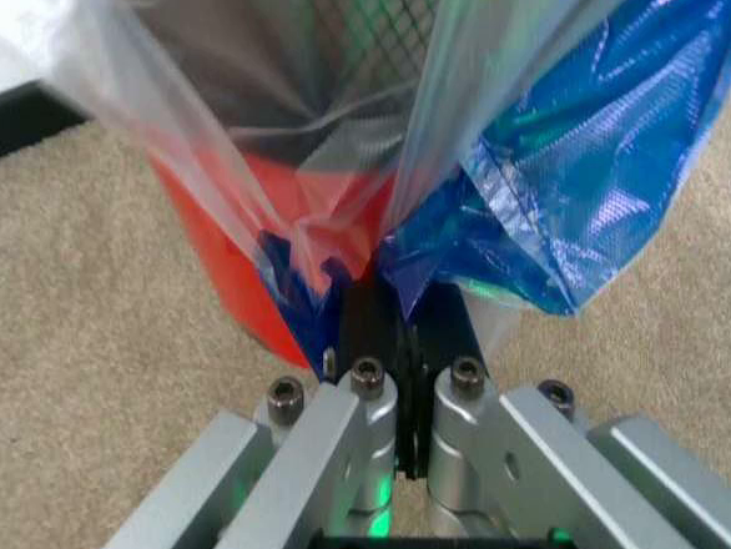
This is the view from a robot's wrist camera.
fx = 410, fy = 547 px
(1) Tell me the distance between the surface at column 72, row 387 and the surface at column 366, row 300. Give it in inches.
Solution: Just about 13.8 inches.
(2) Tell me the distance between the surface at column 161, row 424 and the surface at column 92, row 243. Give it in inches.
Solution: Just about 6.5 inches.
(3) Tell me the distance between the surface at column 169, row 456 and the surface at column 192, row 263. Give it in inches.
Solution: Just about 5.5 inches.
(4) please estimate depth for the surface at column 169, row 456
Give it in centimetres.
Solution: About 33.3 centimetres from the camera.
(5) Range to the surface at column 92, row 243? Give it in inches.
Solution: It's roughly 15.7 inches from the lens.
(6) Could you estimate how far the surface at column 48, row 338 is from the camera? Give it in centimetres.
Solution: It's 36.0 centimetres away.
